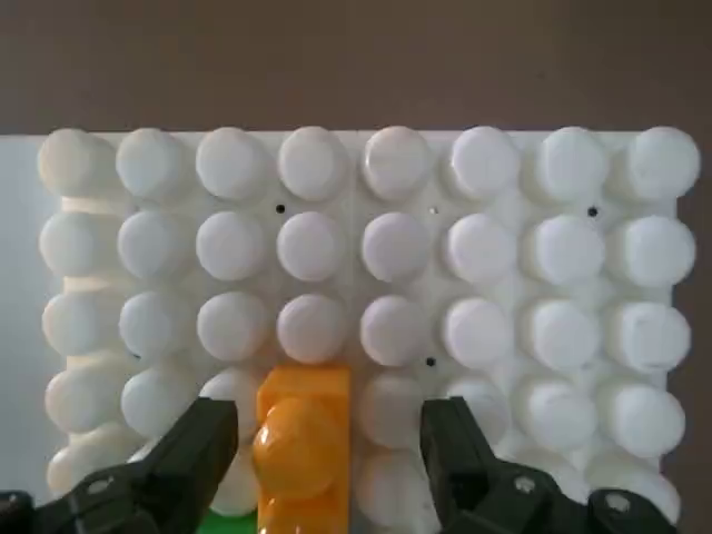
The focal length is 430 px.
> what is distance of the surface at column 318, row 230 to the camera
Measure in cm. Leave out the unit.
16.2
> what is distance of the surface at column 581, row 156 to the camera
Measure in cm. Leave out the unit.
15.3
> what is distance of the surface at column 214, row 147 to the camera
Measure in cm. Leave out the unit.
16.1
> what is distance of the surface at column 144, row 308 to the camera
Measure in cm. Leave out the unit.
16.7
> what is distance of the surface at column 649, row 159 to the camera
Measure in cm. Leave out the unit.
15.2
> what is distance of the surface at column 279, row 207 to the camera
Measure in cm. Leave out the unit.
16.9
